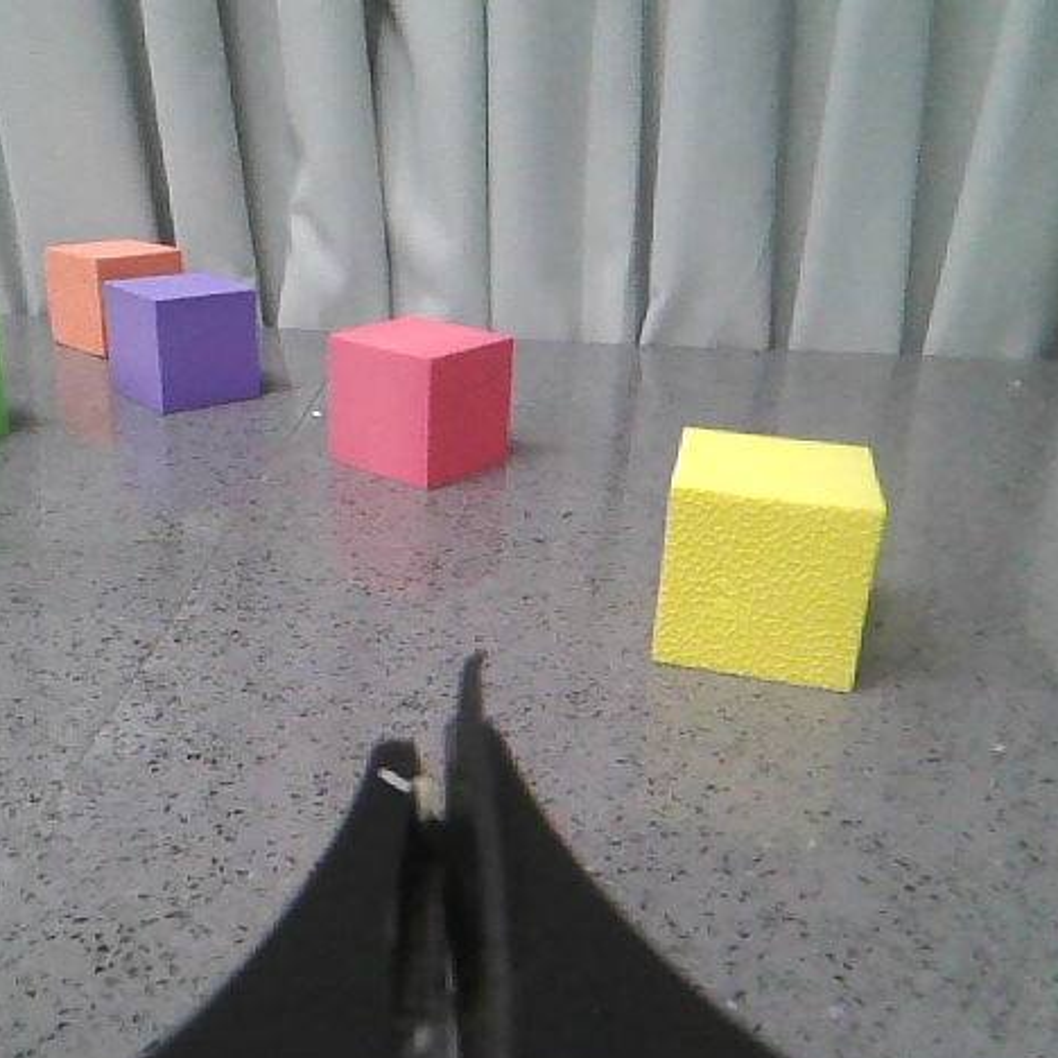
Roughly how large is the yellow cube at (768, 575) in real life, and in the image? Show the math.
True size: about 8.0 cm
Endpoints: (755, 676), (786, 438)
Size in the image = sqrt((786 - 755)^2 + (676 - 438)^2) = 240 px
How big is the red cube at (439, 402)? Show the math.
True size: about 8.3 cm
Endpoints: (331, 402), (509, 402)
Size in the image = 509 - 331 = 178 px
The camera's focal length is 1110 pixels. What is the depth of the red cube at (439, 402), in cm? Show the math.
Depth = focal length * true size / size in the image = 1110 * 8.3 / 178 = 51.8 cm
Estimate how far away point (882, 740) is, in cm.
31.5
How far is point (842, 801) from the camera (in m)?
0.288
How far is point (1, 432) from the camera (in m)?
0.545
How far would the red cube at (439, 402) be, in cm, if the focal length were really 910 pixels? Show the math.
Depth = focal length * true size / size in the image = 910 * 8.3 / 178 = 42.4 cm
